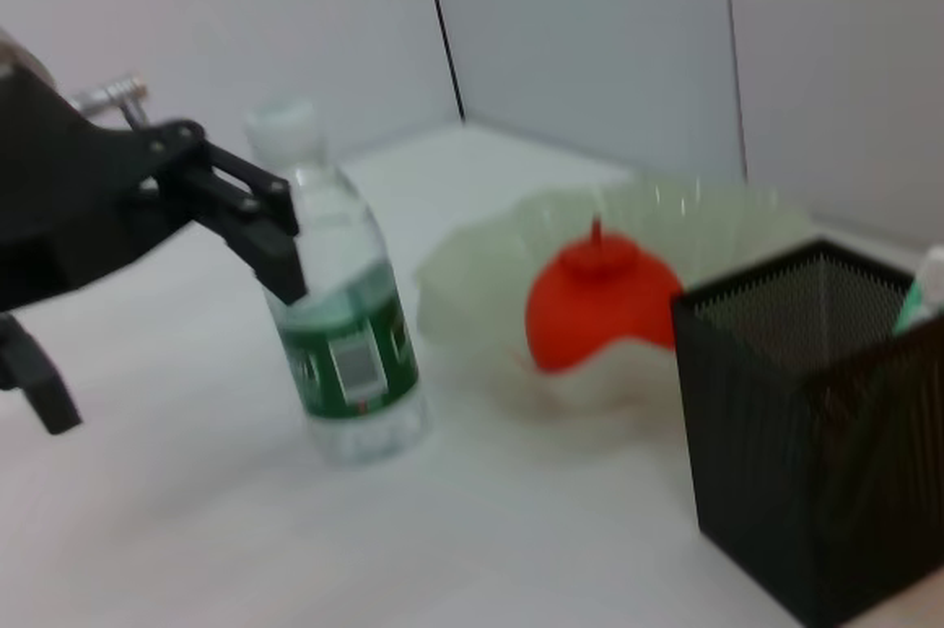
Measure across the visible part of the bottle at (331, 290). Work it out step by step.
Real size ≈ 17.8 cm
Edge pixels: (278, 104), (379, 458)
Size in pixels = √((379 - 278)² + (458 - 104)²) = 368 px
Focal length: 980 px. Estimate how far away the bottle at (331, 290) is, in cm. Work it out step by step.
Depth = focal length × real size / size in pixels = 980 × 17.8 / 368 = 47.4 cm
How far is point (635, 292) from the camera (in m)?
0.490
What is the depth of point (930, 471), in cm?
33.9
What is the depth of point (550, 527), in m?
0.420
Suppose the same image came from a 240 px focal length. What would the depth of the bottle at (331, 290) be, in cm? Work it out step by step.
Depth = focal length × real size / size in pixels = 240 × 17.8 / 368 = 11.6 cm
